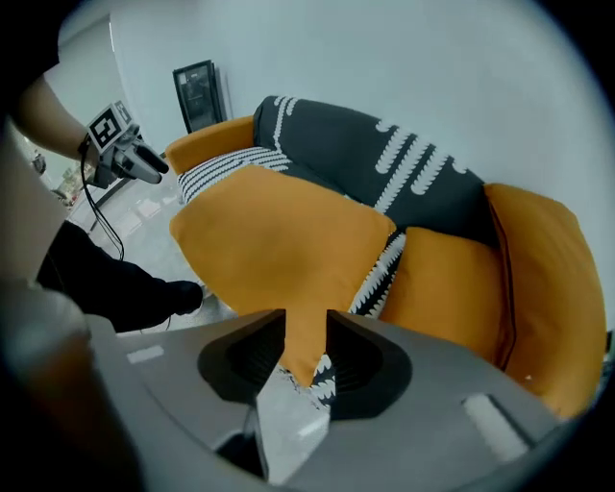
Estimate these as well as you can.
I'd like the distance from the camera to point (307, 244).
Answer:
255 mm
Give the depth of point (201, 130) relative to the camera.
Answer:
571 mm
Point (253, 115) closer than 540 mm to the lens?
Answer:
no
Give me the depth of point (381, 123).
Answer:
366 mm
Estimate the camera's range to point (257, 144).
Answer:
807 mm
